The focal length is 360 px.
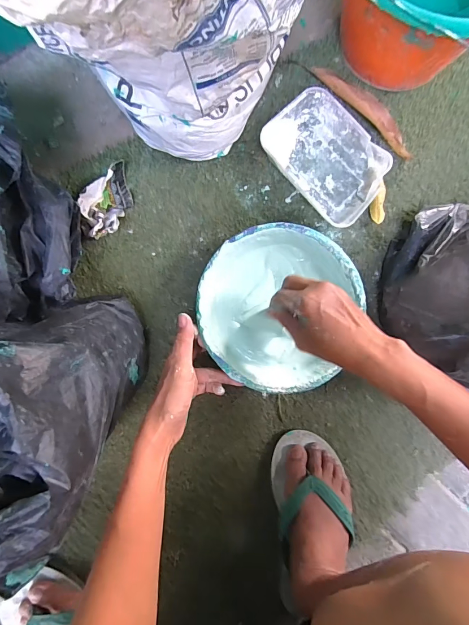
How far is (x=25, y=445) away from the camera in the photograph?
10.06 inches

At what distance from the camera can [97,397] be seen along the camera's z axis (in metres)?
0.331

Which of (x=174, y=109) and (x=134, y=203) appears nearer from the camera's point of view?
(x=174, y=109)

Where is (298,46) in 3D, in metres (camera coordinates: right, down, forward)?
(0.093, -0.384, 0.526)

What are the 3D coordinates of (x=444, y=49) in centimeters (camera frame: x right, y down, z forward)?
(25.1, -31.5, 43.5)

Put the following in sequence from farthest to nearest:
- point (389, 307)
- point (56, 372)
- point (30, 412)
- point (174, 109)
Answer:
1. point (389, 307)
2. point (174, 109)
3. point (56, 372)
4. point (30, 412)

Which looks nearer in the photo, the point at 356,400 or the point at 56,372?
the point at 56,372

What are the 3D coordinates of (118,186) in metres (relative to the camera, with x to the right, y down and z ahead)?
(-0.153, -0.165, 0.478)

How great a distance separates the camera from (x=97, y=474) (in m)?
0.485

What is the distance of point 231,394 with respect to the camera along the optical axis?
49.5 cm

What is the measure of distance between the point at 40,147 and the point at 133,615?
531 millimetres

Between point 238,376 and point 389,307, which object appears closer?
point 238,376

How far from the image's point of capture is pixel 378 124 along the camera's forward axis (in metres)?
0.496

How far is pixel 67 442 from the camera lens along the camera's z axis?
11.07 inches

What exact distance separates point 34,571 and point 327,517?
1.085 ft

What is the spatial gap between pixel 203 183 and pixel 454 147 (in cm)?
37.0

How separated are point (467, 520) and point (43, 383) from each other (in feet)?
1.957

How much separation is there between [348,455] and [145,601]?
30.9 cm

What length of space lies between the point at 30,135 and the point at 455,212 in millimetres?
575

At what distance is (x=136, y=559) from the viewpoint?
30.9cm

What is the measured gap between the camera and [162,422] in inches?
13.73

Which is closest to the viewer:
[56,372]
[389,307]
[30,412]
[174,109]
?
[30,412]

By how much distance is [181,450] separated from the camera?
0.485 meters
